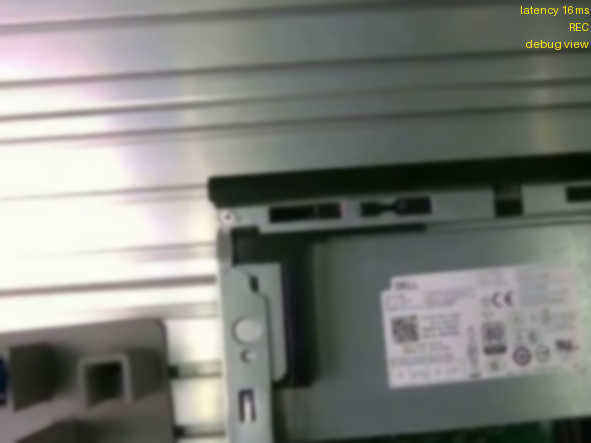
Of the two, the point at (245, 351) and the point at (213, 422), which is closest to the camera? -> the point at (245, 351)
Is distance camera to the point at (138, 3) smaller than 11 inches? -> no
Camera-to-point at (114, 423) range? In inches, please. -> 14.3 inches
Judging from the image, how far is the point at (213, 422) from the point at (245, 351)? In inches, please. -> 7.4 inches
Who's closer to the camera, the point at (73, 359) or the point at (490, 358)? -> the point at (490, 358)
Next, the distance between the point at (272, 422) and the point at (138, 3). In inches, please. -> 12.5 inches
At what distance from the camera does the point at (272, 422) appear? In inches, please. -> 7.7 inches
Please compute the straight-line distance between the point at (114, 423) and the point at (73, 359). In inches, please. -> 2.0 inches
